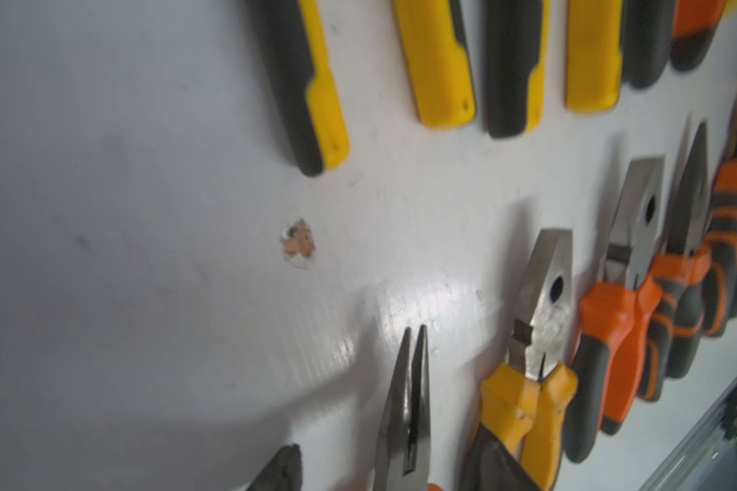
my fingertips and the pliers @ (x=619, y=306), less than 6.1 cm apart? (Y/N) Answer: N.
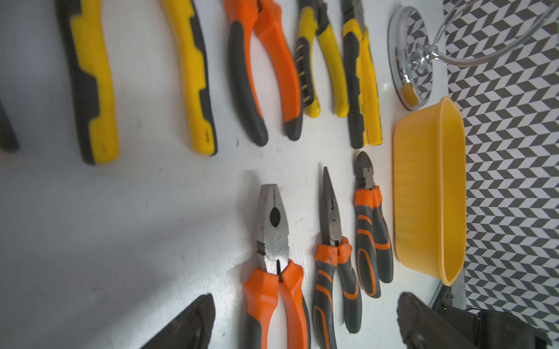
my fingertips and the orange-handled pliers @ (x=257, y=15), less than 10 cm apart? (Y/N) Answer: N.
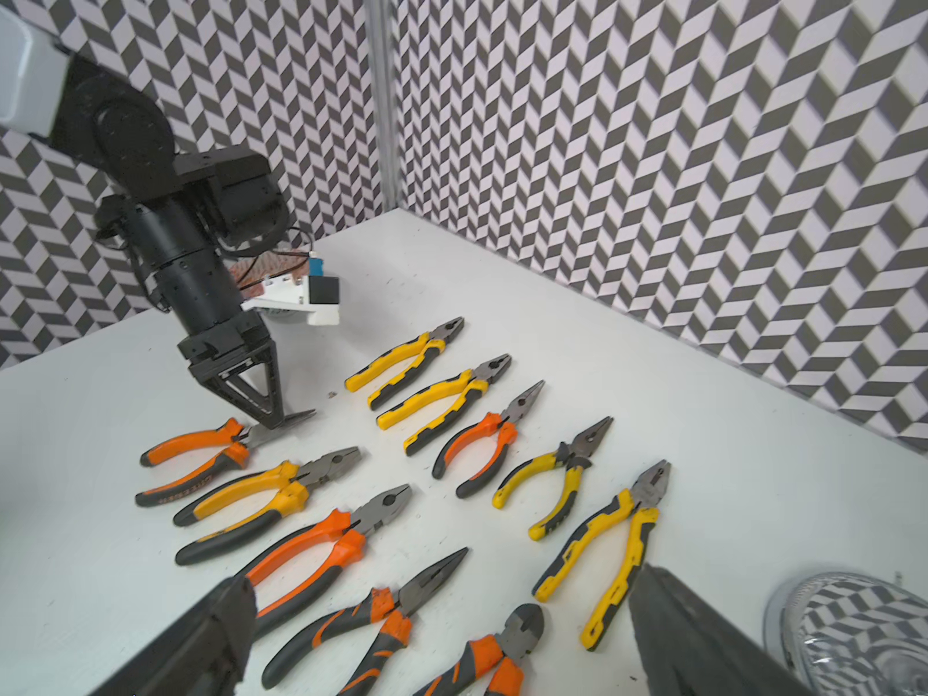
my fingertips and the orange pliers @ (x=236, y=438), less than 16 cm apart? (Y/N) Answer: N.
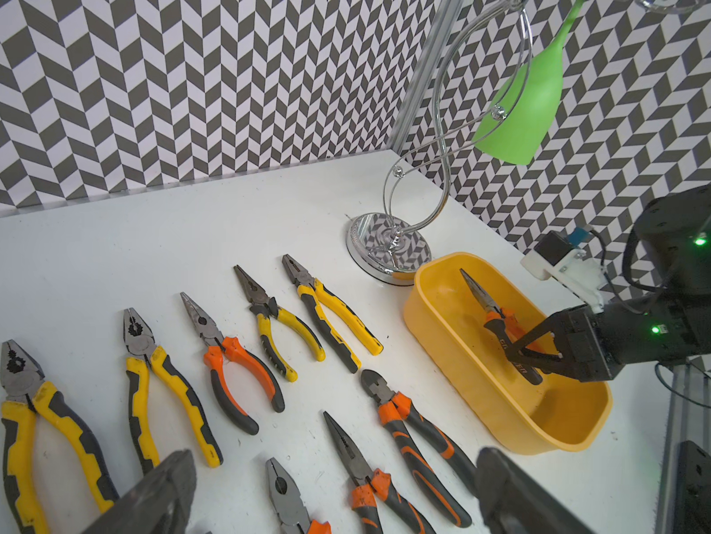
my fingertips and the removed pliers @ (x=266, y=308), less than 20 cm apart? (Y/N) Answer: N.
